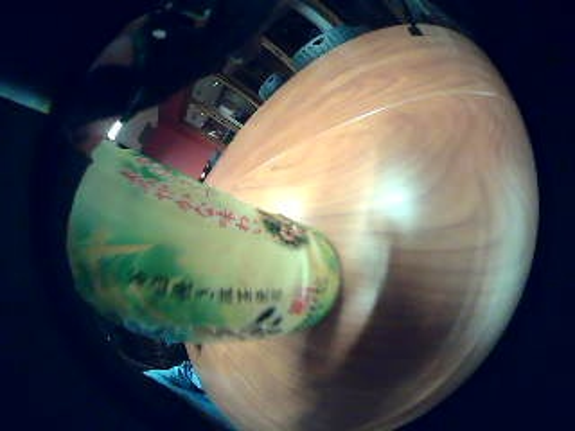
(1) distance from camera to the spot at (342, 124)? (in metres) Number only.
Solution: 0.09
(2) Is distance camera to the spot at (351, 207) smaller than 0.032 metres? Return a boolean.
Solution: False
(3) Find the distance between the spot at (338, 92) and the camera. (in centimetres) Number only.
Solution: 11
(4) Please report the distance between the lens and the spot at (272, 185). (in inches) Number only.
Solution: 5
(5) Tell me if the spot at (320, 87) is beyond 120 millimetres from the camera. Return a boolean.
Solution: True
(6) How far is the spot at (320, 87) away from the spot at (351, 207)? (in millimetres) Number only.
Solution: 195
